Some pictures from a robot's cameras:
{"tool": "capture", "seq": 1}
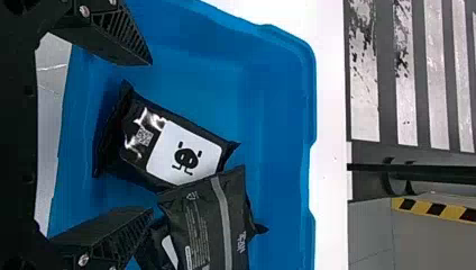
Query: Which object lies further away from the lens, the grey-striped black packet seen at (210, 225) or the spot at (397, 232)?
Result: The spot at (397, 232)
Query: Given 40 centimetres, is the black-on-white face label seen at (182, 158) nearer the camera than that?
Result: Yes
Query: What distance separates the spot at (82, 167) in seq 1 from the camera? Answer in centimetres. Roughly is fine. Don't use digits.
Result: Sixteen centimetres
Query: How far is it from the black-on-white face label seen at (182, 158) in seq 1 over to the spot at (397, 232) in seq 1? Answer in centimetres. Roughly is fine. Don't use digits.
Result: Two hundred twenty-nine centimetres
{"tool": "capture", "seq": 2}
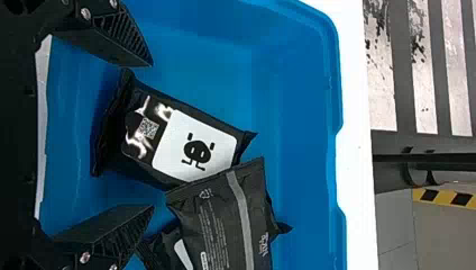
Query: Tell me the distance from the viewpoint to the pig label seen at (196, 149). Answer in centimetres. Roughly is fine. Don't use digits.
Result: Twenty-one centimetres
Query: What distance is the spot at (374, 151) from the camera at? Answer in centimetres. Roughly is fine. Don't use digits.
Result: One hundred seventy centimetres
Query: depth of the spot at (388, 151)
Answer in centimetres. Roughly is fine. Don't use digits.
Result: One hundred eighty centimetres
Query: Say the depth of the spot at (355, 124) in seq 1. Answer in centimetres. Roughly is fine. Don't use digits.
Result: One hundred seventy-nine centimetres
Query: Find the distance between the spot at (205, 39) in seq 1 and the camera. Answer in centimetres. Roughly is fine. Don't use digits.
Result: Twenty-six centimetres
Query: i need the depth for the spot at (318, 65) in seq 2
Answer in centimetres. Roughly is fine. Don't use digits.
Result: Twenty-six centimetres
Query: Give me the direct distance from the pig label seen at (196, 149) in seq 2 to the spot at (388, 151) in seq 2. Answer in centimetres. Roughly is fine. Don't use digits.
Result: One hundred ninety-six centimetres
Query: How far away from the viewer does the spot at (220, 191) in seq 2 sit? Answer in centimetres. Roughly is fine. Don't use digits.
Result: Twenty centimetres
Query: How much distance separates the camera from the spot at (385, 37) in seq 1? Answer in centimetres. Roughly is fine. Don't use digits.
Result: Two hundred seventeen centimetres
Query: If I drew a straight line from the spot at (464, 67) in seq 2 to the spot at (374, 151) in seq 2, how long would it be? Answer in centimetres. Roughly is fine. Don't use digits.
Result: Two hundred eleven centimetres
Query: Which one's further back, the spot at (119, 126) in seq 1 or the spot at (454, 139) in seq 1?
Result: The spot at (454, 139) in seq 1
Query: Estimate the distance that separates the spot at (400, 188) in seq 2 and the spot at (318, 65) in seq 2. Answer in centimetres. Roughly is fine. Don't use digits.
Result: Two hundred two centimetres
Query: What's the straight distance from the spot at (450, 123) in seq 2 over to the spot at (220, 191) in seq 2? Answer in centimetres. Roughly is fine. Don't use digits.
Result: Three hundred seven centimetres
